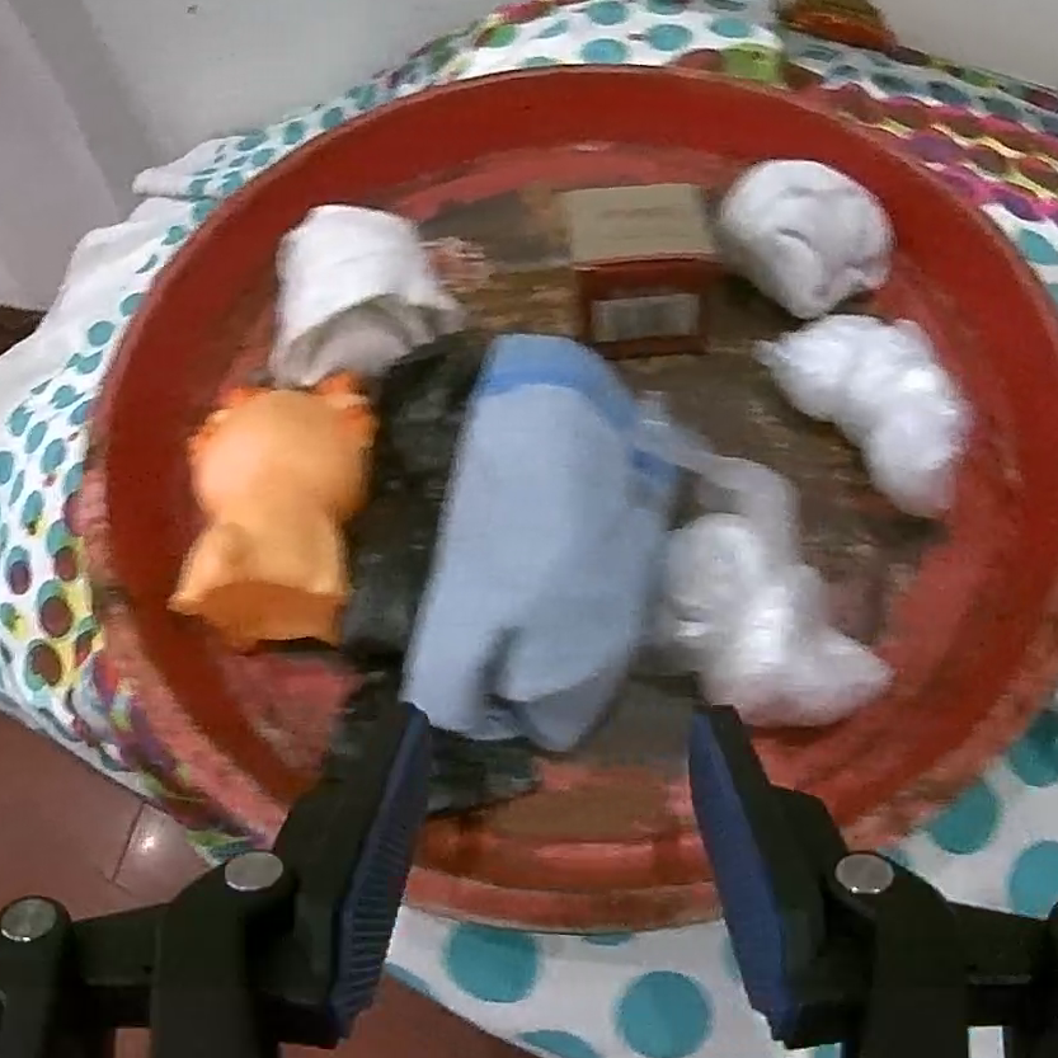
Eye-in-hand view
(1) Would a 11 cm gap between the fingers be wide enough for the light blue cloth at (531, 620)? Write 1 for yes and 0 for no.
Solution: 1
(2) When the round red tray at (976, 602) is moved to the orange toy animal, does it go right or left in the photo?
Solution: Left
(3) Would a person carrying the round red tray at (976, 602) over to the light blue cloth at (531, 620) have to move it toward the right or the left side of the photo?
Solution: Left
